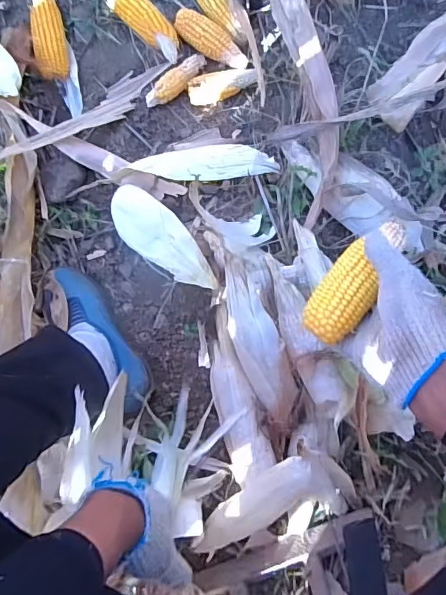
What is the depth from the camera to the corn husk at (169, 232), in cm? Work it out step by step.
Edges: (111, 201), (217, 282)
Physical span across the line of sight ≈ 18.6 cm
Span in pixels = √((217 - 111)² + (282 - 201)²) = 133 px
Focal length ≈ 470 px
Distance from the camera = focal length · physical span / span in pixels = 470 · 18.6 / 133 = 65.7 cm
